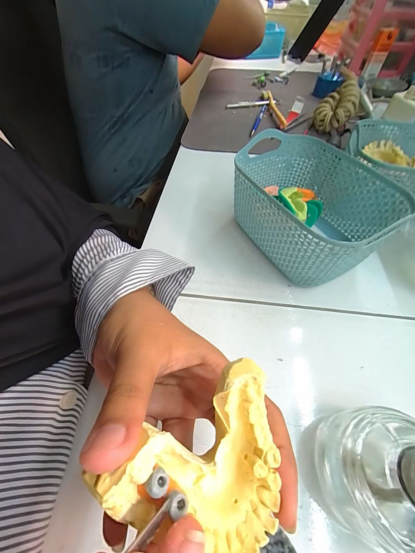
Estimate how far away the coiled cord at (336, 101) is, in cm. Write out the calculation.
Opposite edges: (356, 75), (318, 133)
True size: about 12.9 cm
Size in the image = sqrt((356 - 318)^2 + (133 - 75)^2) = 69 px
Focal length: about 230 px
Distance from the camera = focal length * true size / size in the image = 230 * 12.9 / 69 = 43.0 cm
